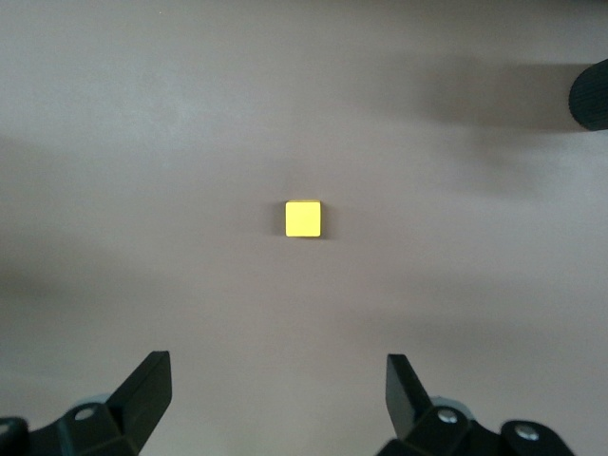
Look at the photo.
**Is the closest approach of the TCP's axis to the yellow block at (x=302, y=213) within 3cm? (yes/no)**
no

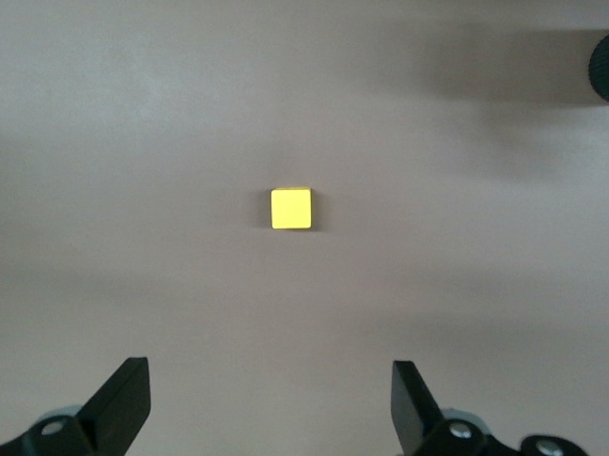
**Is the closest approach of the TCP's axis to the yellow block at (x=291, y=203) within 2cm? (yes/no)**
no

